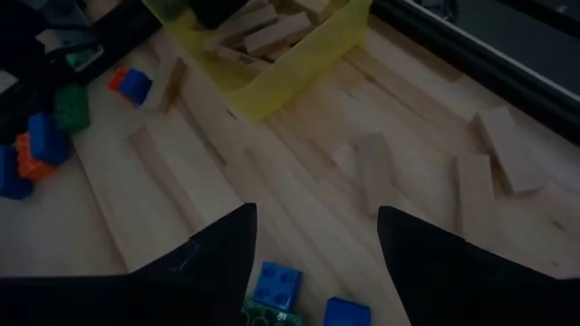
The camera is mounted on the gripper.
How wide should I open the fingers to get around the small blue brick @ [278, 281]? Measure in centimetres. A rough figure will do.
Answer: About 3 cm, judging by the image.
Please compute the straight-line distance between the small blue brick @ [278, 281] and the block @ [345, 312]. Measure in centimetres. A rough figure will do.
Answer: Around 6 cm, point to point.
